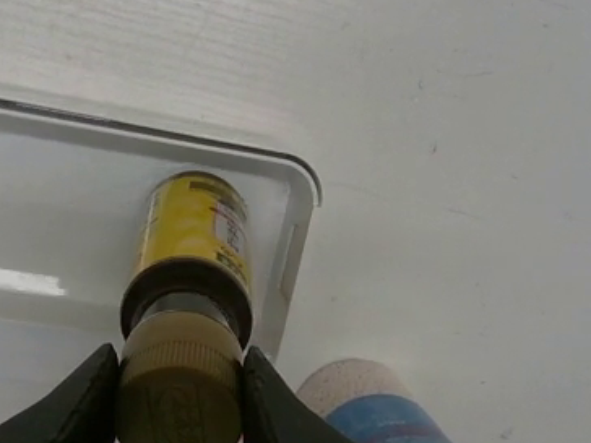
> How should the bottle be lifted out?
Grip it firmly by the cap and lift it clear of the tray's rim before moving sideways.
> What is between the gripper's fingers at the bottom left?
It is the ridged, gold-coloured cap of a small bottle.
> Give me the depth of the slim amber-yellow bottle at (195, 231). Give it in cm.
19.3
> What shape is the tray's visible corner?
Rounded
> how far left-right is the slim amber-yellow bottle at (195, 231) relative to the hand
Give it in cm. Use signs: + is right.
0.2
